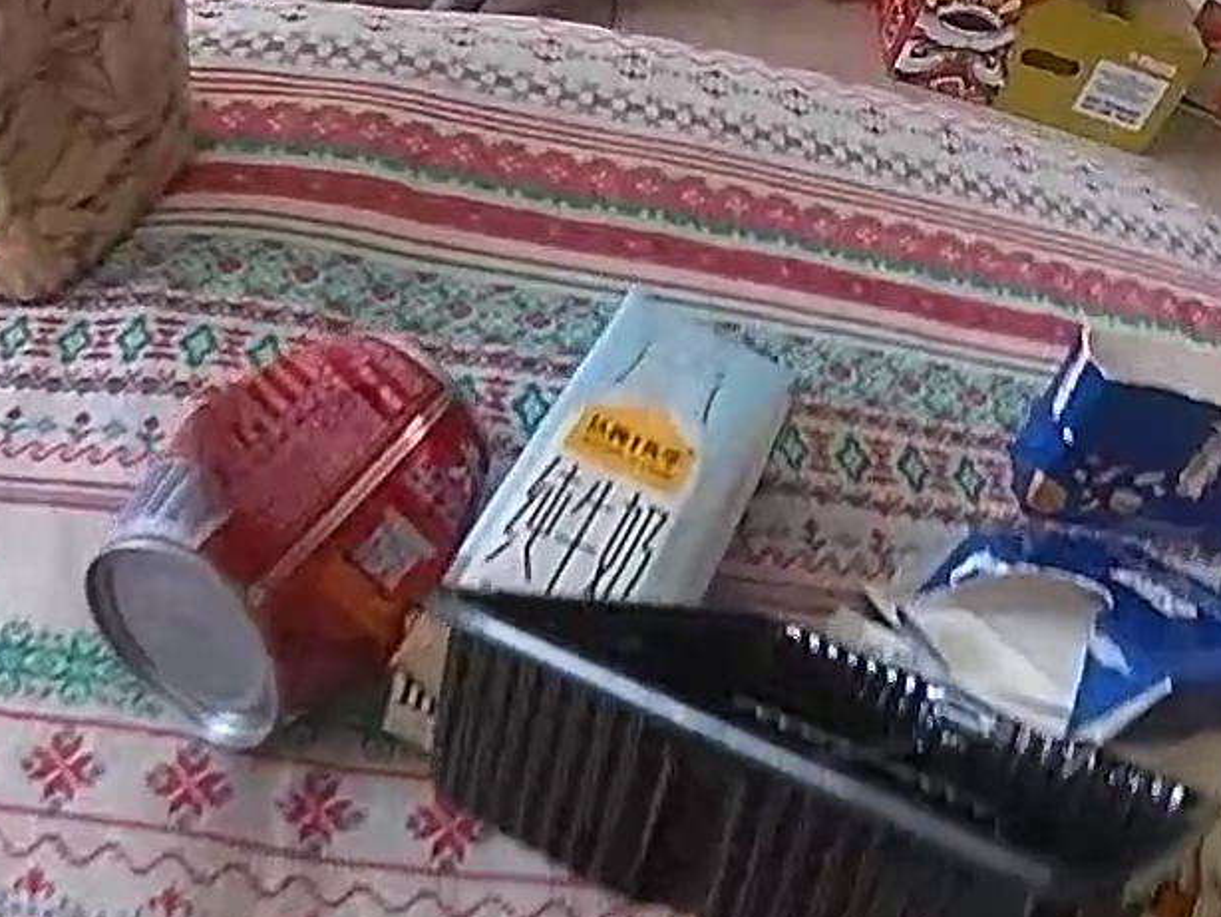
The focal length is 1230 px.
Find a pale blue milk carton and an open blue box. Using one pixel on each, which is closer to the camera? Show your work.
Pale blue milk carton: at (635, 482), depth ≈ 26.2 cm
Open blue box: at (1178, 448), depth ≈ 31.6 cm
Comparison: 26.2 < 31.6
Closer to the camera: pale blue milk carton
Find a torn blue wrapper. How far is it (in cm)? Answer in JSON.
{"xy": [1118, 637], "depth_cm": 24.1}
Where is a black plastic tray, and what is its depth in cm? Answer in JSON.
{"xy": [780, 820], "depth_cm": 15.4}
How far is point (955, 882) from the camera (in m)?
0.144
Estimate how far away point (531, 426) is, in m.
0.310
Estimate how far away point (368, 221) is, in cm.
32.1
